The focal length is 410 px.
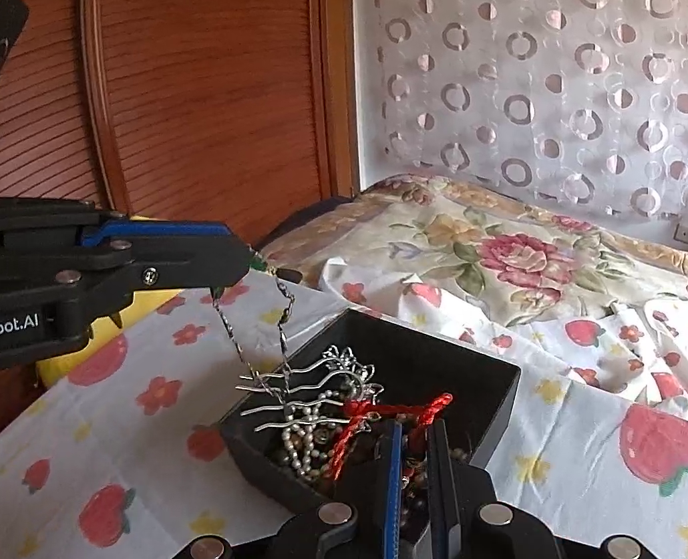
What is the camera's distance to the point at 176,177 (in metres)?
0.91

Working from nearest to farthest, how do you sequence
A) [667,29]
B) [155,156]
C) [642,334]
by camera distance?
[642,334] < [155,156] < [667,29]

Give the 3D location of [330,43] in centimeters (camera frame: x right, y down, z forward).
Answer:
(-7.1, -76.0, 117.2)

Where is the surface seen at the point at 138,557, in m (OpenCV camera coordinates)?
(-0.138, 0.163, 0.190)

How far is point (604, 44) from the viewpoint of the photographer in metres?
1.31

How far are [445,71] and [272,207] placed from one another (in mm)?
1245

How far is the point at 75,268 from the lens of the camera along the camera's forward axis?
9.6cm

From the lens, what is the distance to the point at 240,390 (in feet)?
0.94

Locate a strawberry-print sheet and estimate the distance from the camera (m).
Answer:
[650, 503], 0.170 m

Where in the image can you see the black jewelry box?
[493, 409]

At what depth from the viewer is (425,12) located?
1.72 m

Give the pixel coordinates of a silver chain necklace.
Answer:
(286,310)

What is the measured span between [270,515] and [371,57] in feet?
7.40

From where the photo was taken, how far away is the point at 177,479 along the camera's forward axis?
24.2cm

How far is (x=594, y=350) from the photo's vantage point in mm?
645

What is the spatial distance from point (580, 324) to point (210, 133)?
3.126ft

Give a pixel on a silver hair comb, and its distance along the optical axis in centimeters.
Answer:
[316, 383], 27.3 centimeters

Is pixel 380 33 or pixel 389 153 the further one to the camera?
pixel 389 153

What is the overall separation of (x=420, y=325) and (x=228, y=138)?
0.71m

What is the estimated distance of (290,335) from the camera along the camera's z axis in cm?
36.4

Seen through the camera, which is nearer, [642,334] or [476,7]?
[642,334]
